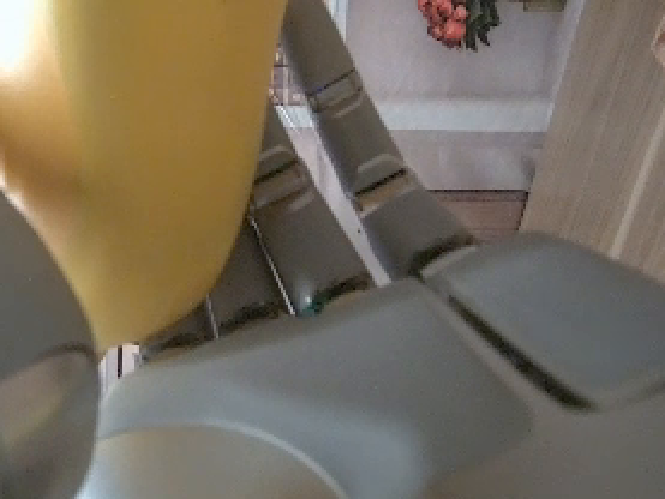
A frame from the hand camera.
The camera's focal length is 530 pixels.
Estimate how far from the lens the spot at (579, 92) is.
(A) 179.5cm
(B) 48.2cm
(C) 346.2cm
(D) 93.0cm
(B) 48.2cm

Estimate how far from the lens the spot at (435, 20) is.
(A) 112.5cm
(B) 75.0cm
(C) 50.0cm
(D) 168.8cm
(C) 50.0cm

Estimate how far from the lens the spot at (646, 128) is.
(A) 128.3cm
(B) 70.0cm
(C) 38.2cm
(C) 38.2cm

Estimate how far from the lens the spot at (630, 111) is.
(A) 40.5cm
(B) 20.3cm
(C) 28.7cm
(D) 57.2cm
(A) 40.5cm

